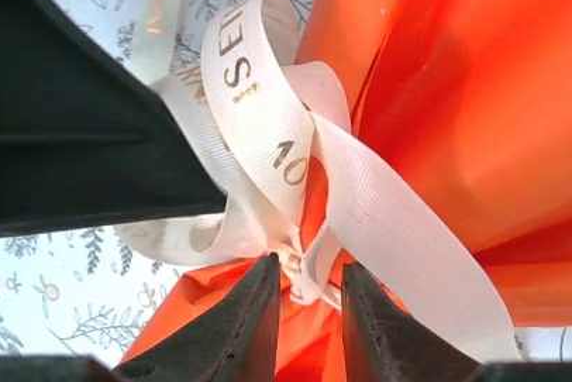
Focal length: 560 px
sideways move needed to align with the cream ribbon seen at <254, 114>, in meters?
0.014 meters left.
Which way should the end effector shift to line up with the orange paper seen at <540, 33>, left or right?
Right.
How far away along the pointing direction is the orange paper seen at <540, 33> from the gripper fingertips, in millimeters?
About 42 millimeters.
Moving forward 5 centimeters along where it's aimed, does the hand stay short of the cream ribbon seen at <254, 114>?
Nope.
